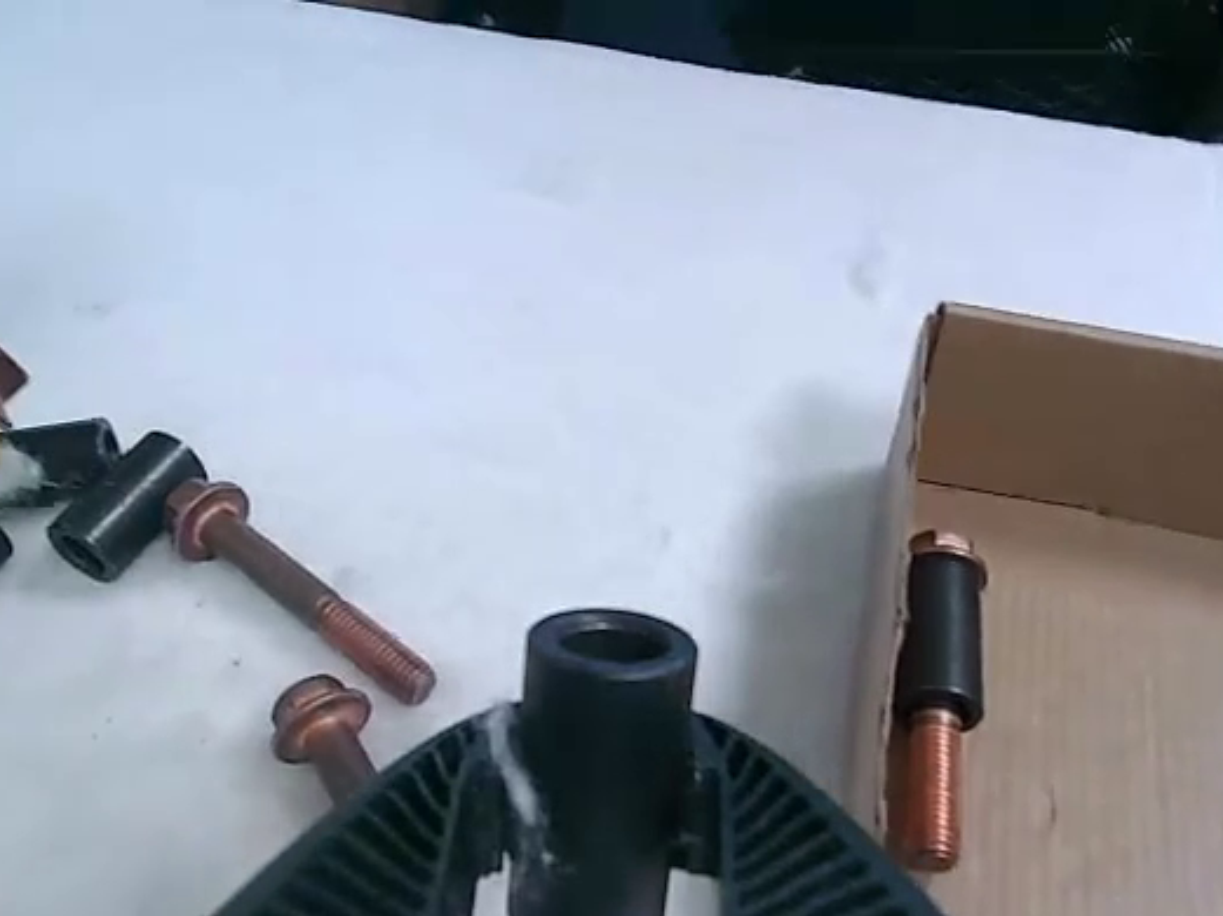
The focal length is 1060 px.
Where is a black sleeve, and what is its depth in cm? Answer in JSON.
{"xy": [606, 684], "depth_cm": 11.5}
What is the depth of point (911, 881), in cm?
9.8
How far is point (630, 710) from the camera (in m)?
0.12
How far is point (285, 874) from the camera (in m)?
0.10
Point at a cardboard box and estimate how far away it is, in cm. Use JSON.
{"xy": [1109, 423], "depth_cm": 26.3}
